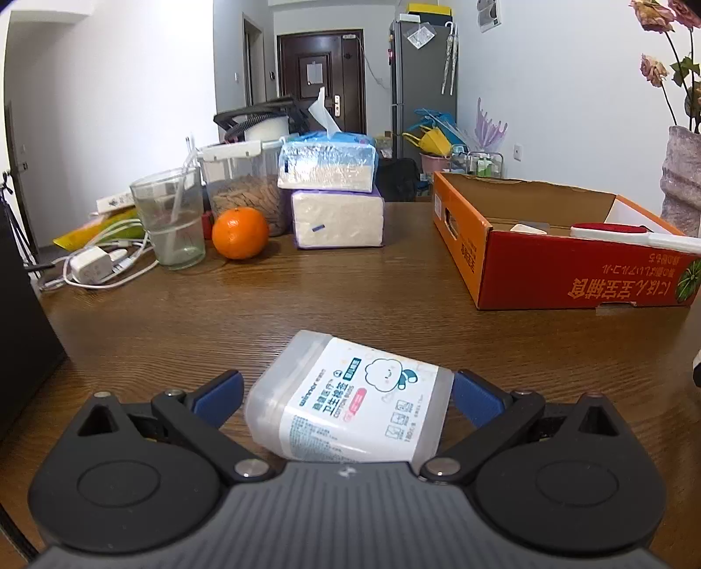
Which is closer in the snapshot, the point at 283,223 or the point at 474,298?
the point at 474,298

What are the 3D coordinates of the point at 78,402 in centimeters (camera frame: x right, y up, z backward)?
(-19.7, -8.0, -16.8)

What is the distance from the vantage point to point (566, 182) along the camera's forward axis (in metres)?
1.162

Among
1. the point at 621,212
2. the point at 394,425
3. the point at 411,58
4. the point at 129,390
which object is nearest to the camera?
the point at 394,425

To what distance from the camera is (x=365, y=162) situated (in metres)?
0.316

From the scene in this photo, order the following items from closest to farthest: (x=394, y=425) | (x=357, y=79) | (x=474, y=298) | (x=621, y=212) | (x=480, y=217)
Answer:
(x=394, y=425) < (x=480, y=217) < (x=474, y=298) < (x=621, y=212) < (x=357, y=79)

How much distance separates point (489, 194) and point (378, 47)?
171.46 inches

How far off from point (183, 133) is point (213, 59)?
644 millimetres

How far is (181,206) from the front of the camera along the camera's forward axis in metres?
0.320

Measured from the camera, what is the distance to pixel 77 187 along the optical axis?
7.457 feet

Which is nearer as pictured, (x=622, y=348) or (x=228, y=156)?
(x=622, y=348)

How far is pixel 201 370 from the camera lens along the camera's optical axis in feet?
0.672

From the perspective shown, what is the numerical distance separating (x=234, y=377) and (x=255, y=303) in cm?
15.5

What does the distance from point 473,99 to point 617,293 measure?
245.5cm

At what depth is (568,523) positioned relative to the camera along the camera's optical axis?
0.036 meters

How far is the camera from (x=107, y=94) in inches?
72.95

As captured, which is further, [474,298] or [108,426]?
[474,298]

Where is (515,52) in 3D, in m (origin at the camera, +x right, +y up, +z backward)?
(0.948, 1.368, -1.314)

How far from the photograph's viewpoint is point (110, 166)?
2.209 meters

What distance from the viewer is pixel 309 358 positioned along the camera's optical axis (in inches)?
5.95

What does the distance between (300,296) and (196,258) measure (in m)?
0.156

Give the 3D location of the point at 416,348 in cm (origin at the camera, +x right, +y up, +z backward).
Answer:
(4.6, -3.9, -22.0)

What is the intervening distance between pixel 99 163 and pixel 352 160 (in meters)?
3.129
